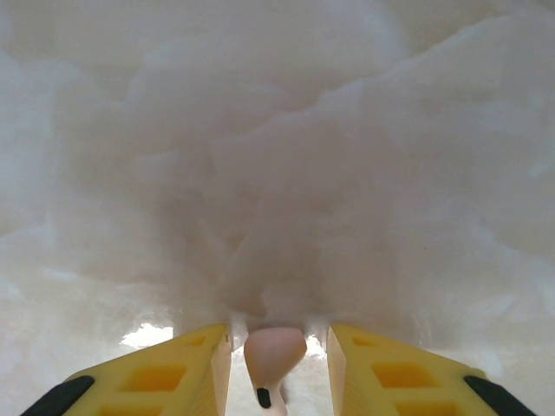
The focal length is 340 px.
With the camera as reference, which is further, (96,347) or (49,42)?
(96,347)

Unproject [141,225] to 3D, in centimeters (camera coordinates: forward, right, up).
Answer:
(8.7, -3.5, -0.4)

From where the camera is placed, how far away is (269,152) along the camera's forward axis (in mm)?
81

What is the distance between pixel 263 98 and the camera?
78mm

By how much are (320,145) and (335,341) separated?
47 mm

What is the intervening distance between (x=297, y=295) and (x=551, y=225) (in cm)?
6.7

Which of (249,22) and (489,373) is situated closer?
(249,22)

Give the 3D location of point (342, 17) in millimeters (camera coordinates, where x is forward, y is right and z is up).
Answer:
(73, 14, 42)

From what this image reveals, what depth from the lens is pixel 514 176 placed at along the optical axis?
0.08 metres

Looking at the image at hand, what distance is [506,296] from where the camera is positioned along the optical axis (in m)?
0.09

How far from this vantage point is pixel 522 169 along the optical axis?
0.08 metres

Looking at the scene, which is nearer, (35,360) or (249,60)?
(249,60)

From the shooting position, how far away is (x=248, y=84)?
7.7 cm

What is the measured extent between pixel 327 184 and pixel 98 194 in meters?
0.06

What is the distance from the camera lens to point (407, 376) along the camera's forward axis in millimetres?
72

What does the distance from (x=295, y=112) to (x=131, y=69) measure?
0.126 ft

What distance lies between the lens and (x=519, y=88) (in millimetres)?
76
